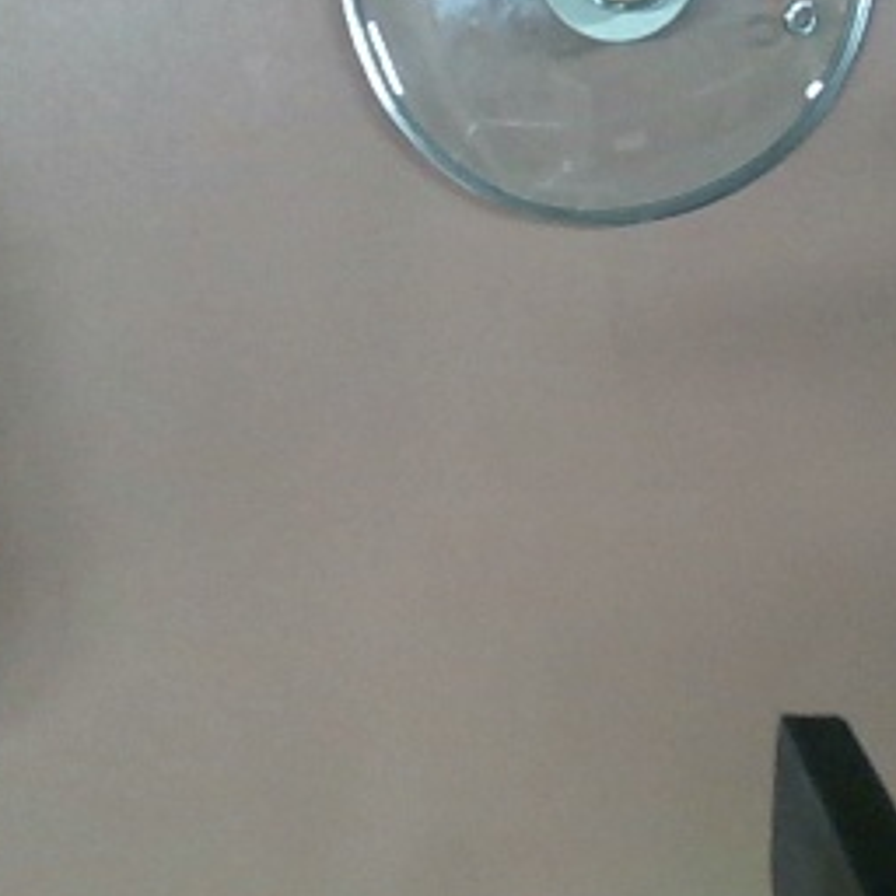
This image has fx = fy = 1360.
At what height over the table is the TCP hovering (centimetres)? 47.9 cm.
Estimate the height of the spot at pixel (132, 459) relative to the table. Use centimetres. 0.0 cm.
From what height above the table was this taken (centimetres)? 63.0 cm.
